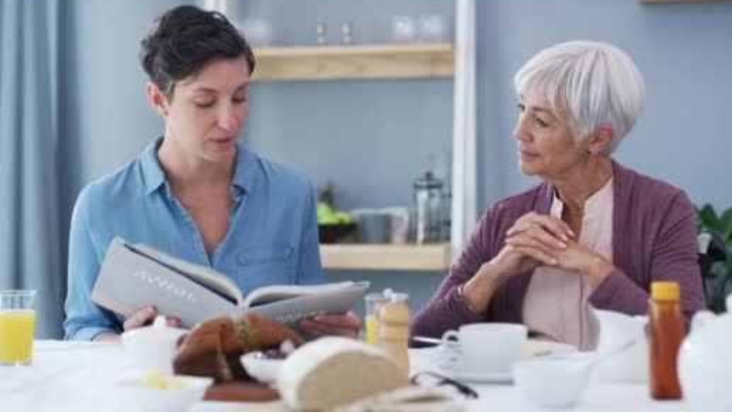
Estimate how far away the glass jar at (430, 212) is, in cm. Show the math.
Edge pixels: (428, 170), (428, 242)
Physical span ≈ 17.5 cm
Span in the image = 242 - 170 = 72 px
Focal length ≈ 1700 px
Depth = focal length · physical span / span in the image = 1700 · 17.5 / 72 = 413.2 cm
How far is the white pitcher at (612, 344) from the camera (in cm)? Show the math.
Edge pixels: (621, 313), (621, 383)
Physical span ≈ 8.5 cm
Span in the image = 383 - 313 = 70 px
Depth = focal length · physical span / span in the image = 1700 · 8.5 / 70 = 206.4 cm
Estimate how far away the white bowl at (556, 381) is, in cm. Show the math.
Edge pixels: (512, 378), (590, 373)
Physical span ≈ 8.8 cm
Span in the image = √((590 - 512)² + (378 - 373)²) = 78 px
Depth = focal length · physical span / span in the image = 1700 · 8.8 / 78 = 191.8 cm
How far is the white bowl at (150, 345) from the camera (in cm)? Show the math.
Edge pixels: (122, 333), (185, 333)
Physical span ≈ 7.6 cm
Span in the image = 185 - 122 = 63 px
Depth = focal length · physical span / span in the image = 1700 · 7.6 / 63 = 205.1 cm
